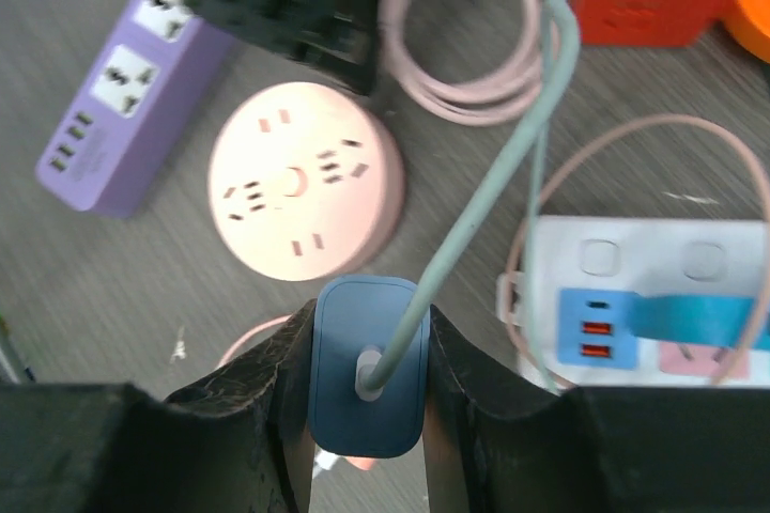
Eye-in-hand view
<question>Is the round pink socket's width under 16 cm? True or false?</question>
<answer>True.</answer>
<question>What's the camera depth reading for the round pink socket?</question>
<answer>That's 23 cm.</answer>
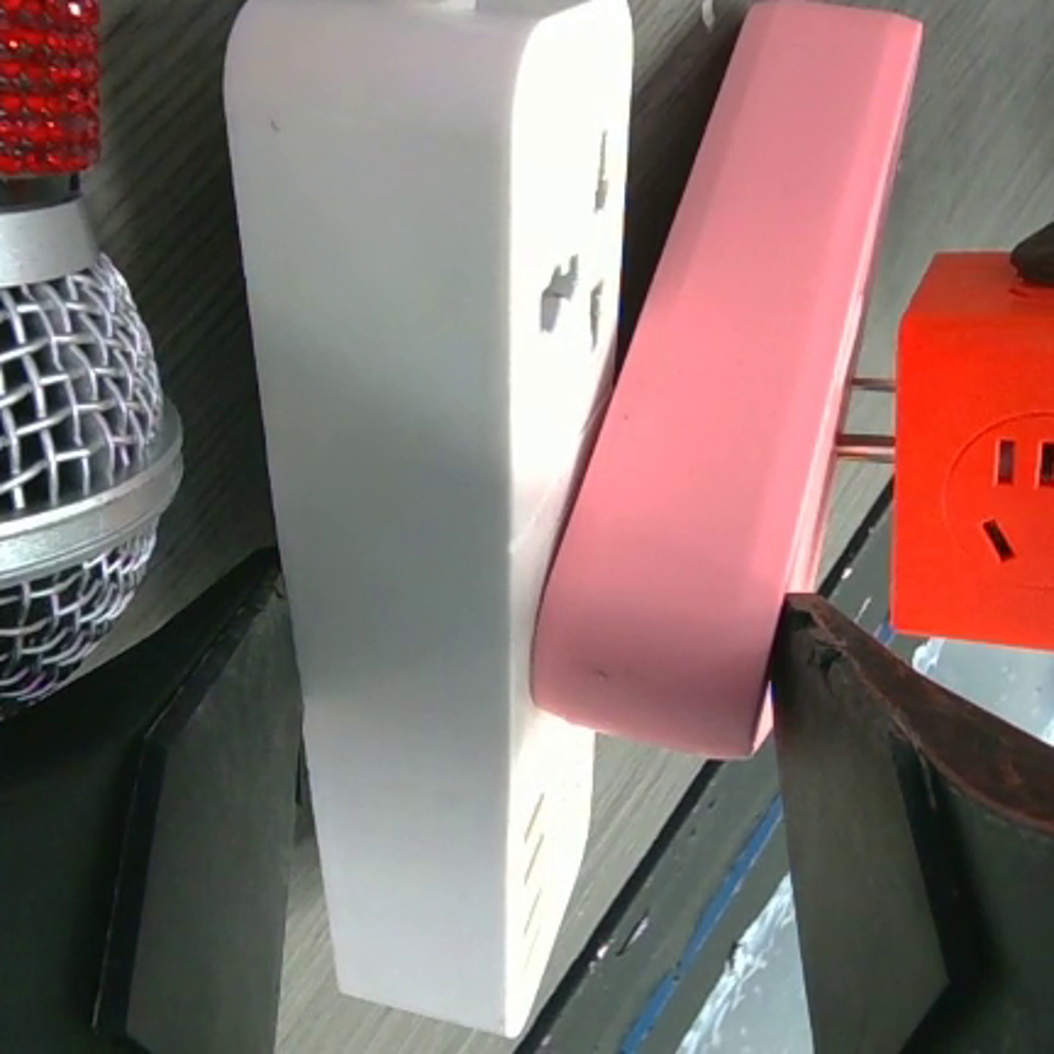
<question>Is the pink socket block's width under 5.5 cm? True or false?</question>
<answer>True.</answer>
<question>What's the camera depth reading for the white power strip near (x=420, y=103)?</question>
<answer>That's 10 cm.</answer>
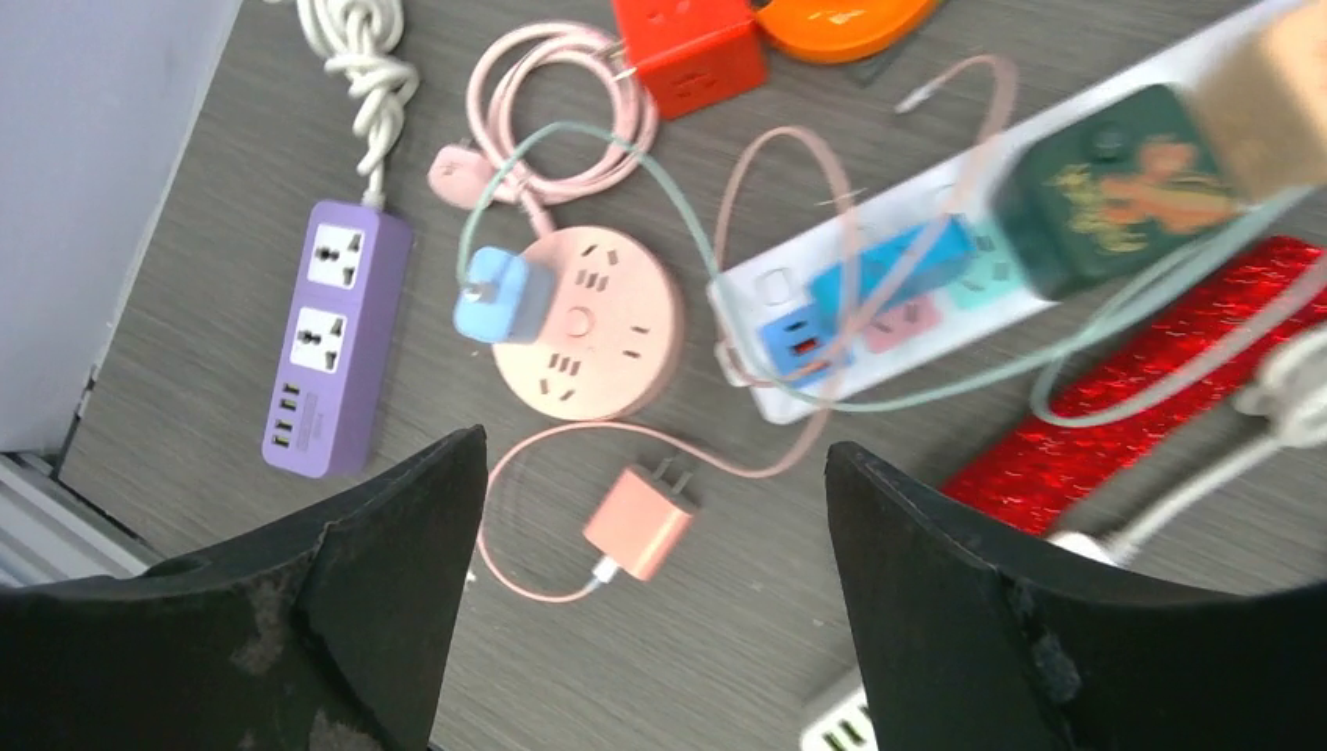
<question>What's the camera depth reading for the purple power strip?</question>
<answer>That's 39 cm.</answer>
